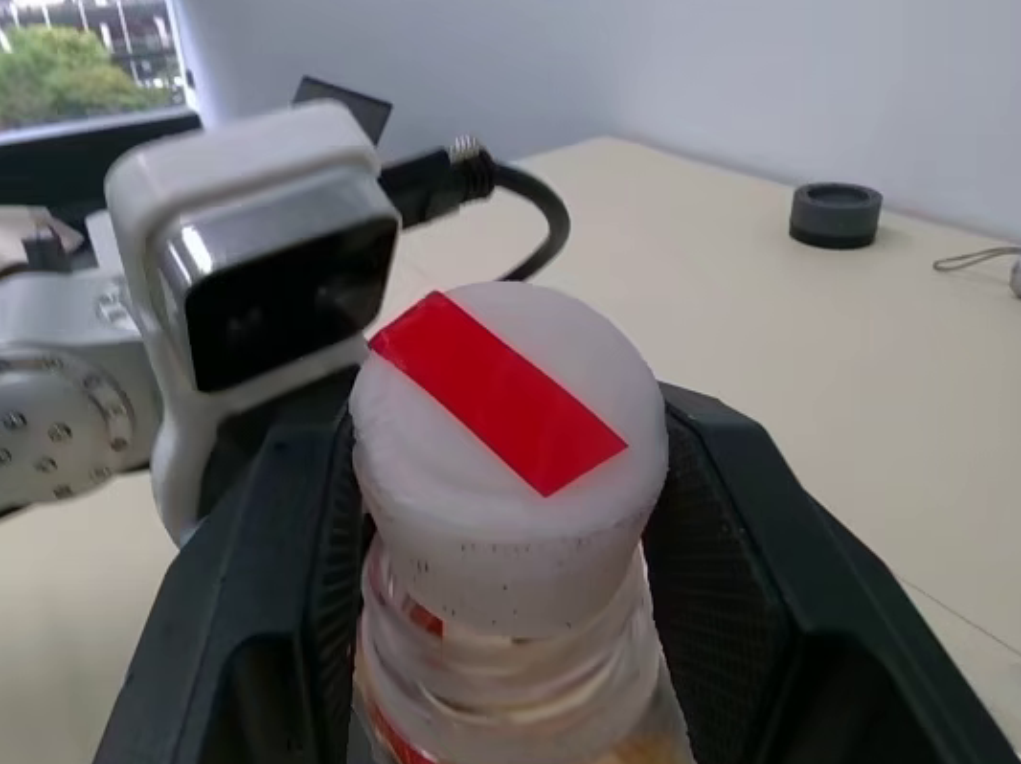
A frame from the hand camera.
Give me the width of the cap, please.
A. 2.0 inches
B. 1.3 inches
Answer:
B
